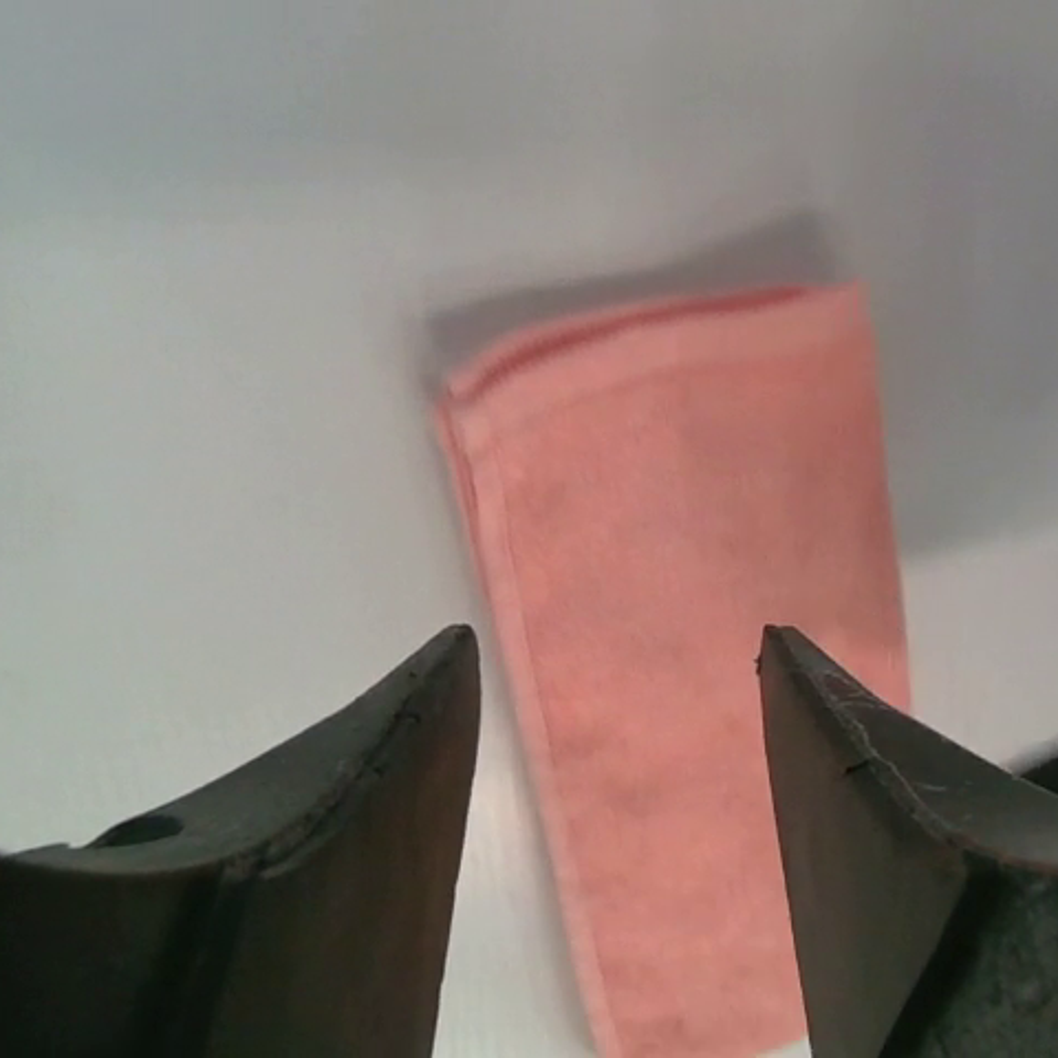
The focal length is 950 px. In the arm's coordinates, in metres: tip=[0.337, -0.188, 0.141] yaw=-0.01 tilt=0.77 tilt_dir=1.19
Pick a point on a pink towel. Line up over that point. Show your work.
Pink towel: pixel (660, 428)
Where the gripper would land: (475, 525)
Error right in the image ≈ 0.056 m
Error up in the image ≈ 0.025 m
Image right, in the arm's axes = (cos(yaw), sin(yaw)) = (cos(-0.01), sin(-0.01)) = (1.000, -0.010)
Image up, in the arm's axes = (-sin(yaw), cos(yaw)) = (0.010, 1.000)
Move = error right · image right + error up · image up = 0.056 · (1.000, -0.010) + 0.025 · (0.010, 1.000) = (0.056, 0.024) m
New position = tip + move = (0.337, -0.188) + (0.056, 0.024) = (0.393, -0.164) m
Distance to move = √(0.056² + 0.024²) = 0.061 m
Lined up to begin with (within 0.02 m)? 0.061 ≥ 0.02, so no
